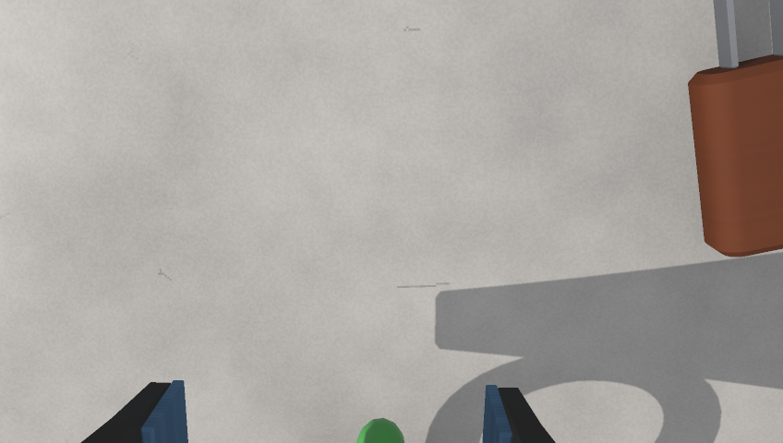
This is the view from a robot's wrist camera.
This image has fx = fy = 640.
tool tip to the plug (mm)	111
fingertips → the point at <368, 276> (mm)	51
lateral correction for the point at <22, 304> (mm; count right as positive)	-92
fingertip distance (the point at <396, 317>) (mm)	50
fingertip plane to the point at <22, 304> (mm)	51
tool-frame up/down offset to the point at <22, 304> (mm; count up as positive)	5
